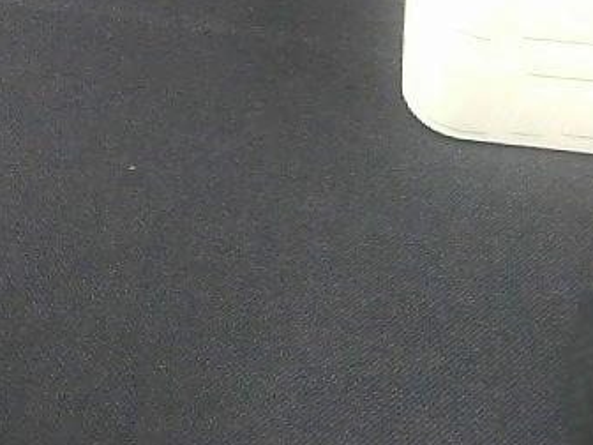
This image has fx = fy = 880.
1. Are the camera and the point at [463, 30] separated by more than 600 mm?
nope
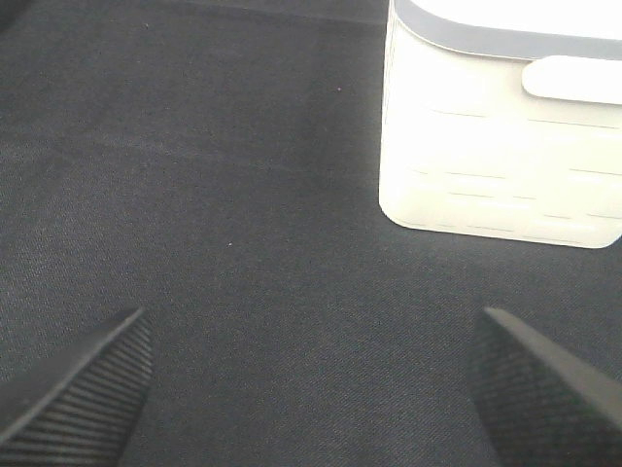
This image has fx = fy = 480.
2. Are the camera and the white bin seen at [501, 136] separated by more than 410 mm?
nope
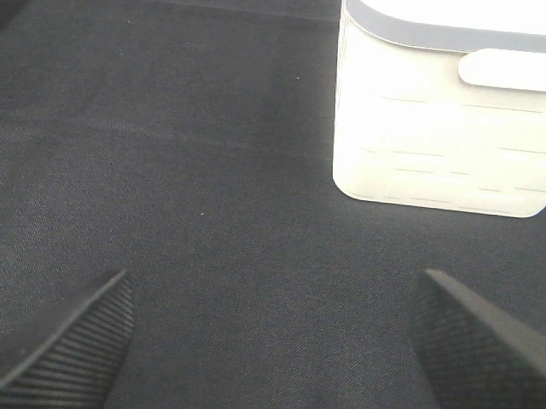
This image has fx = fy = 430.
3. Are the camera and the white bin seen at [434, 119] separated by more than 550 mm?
nope
